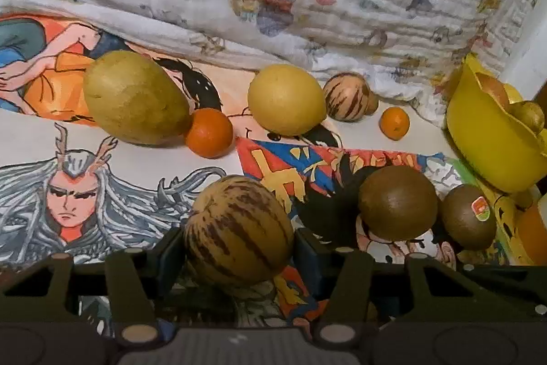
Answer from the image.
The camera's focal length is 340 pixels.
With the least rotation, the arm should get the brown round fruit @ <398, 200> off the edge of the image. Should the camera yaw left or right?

left

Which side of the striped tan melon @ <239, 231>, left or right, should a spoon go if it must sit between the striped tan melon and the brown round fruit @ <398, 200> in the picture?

right

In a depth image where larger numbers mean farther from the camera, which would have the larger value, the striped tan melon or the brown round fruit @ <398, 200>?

the brown round fruit

